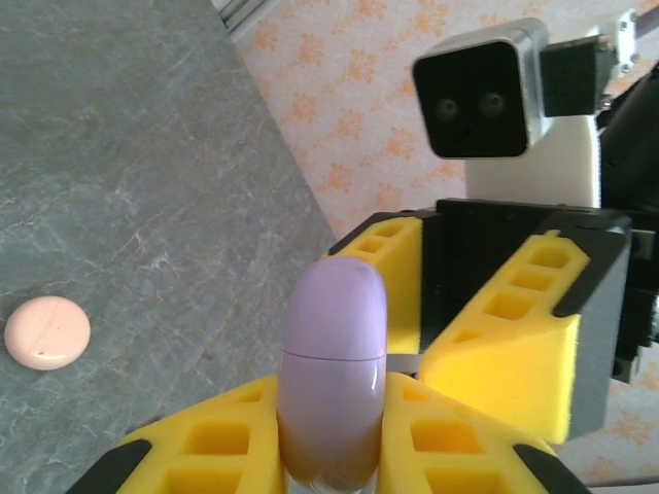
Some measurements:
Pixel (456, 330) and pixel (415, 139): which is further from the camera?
Pixel (415, 139) sits farther back.

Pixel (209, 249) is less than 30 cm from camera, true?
No

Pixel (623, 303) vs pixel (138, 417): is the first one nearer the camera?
Yes

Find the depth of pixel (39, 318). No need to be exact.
That's 26 cm.

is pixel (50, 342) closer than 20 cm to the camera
No

